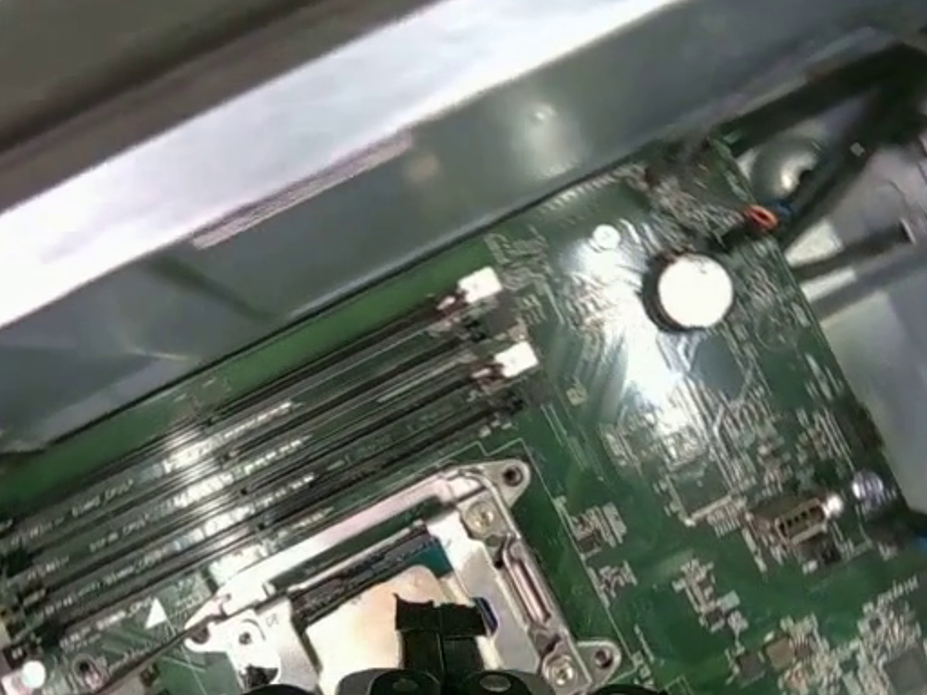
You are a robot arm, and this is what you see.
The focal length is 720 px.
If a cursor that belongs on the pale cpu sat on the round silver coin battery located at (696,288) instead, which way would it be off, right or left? right
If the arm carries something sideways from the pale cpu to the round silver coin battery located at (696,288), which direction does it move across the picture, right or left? right
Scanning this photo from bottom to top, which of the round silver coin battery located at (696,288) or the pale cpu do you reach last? the round silver coin battery
